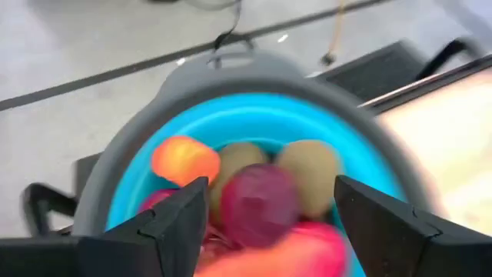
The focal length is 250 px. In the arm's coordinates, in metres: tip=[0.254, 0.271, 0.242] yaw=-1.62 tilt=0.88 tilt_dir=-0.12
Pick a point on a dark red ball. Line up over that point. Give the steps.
Dark red ball: pixel (257, 207)
Spot straight below the gripper: (263, 200)
Gap right in the image ~ -0.003 m
Gap up in the image ~ -0.003 m
Image right, in the arm's axes = (cos(yaw), sin(yaw)) = (cos(-1.62), sin(-1.62)) = (-0.049, -0.999)
Image up, in the arm's axes = (-sin(yaw), cos(yaw)) = (0.999, -0.049)
Move = gap right * image right + gap up * image up = -0.003 * (-0.049, -0.999) + (-0.003) * (0.999, -0.049) = (-0.003, 0.003) m
New position = tip + move = (0.254, 0.271) + (-0.003, 0.003) = (0.251, 0.274) m
Length of the move = sqrt((-0.003)**2 + 0.003**2) = 0.004 m
Lined up before moving (within 0.02 m)? 0.004 < 0.02, so yes
